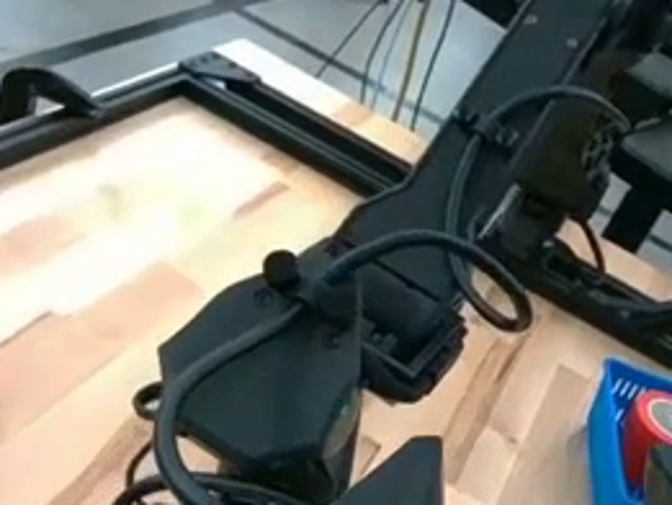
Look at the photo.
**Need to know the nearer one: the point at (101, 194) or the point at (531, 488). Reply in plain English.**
In the comparison between the point at (101, 194) and the point at (531, 488), the closer to the camera is the point at (531, 488).

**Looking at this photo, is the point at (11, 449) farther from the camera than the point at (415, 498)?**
Yes.

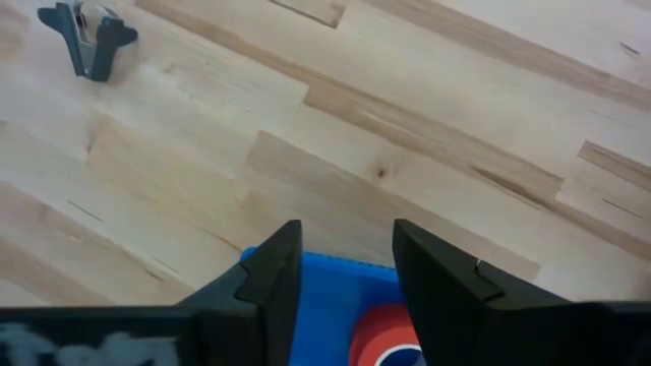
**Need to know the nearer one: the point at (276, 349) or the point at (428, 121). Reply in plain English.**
In the comparison between the point at (276, 349) and the point at (428, 121), the closer to the camera is the point at (276, 349).

